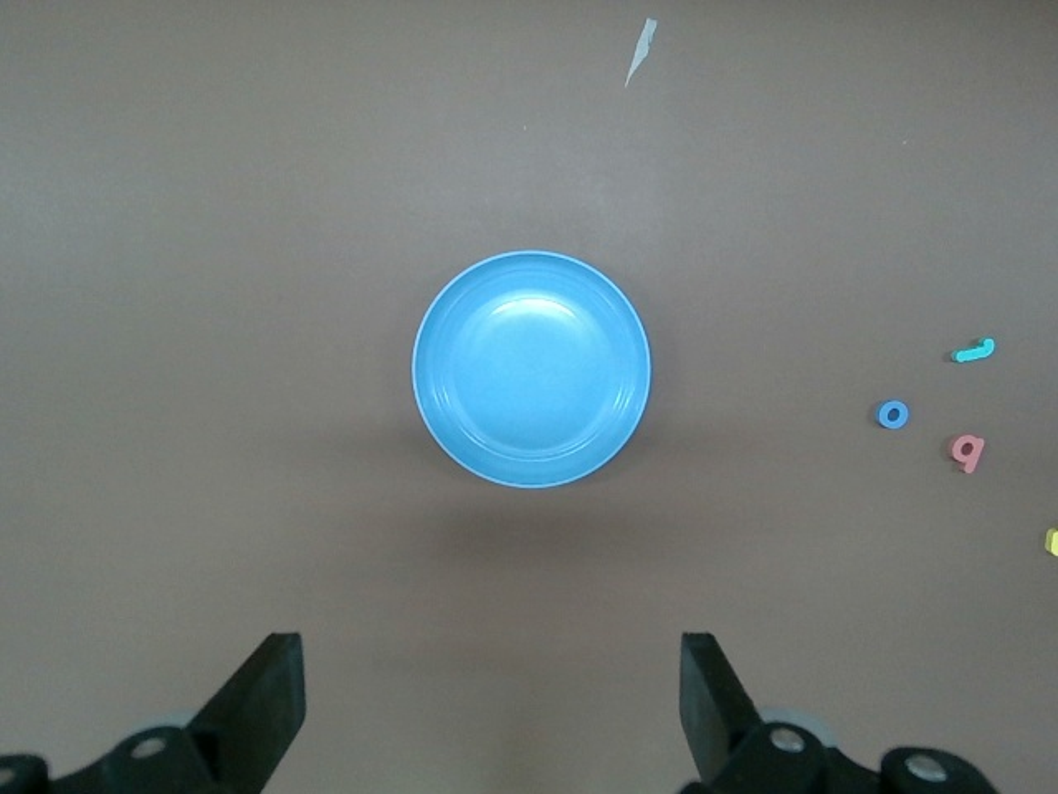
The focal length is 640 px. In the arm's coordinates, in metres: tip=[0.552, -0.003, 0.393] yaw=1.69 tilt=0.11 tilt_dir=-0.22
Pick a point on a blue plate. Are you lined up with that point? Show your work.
Blue plate: pixel (531, 363)
Spot straight below the gripper: (538, 389)
Error right in the picture ≈ -0.006 m
Error up in the picture ≈ 0.023 m
Picture right, in the arm's axes = (cos(yaw), sin(yaw)) = (cos(1.69), sin(1.69)) = (-0.119, 0.993)
Picture up, in the arm's axes = (-sin(yaw), cos(yaw)) = (-0.993, -0.119)
Move = error right × picture right + error up × picture up = -0.006 × (-0.119, 0.993) + 0.023 × (-0.993, -0.119) = (-0.022, -0.009) m
Target = tip + move = (0.552, -0.003) + (-0.022, -0.009) = (0.530, -0.012) m
Length of the move = √((-0.022)² + (-0.009)²) = 0.024 m
Lined up (within 0.02 m)? 0.024 ≥ 0.02, so no
